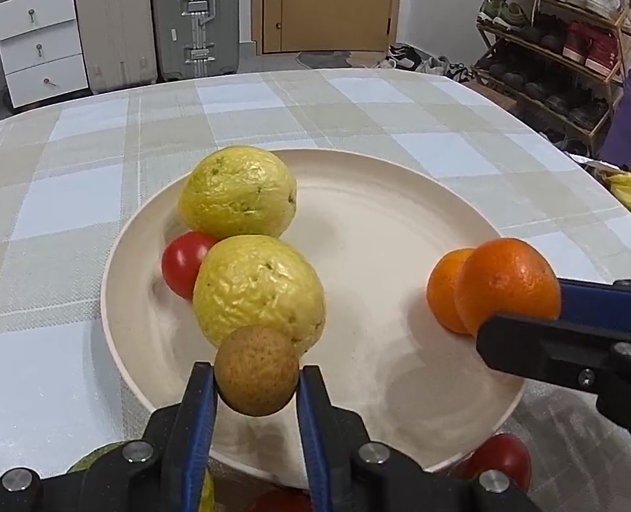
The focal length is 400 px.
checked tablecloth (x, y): <6, 287>
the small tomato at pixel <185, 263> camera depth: 20.5 cm
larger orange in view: yes
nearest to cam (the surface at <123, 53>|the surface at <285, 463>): the surface at <285, 463>
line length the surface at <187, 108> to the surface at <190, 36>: 209.4 cm
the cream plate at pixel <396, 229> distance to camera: 27.5 cm
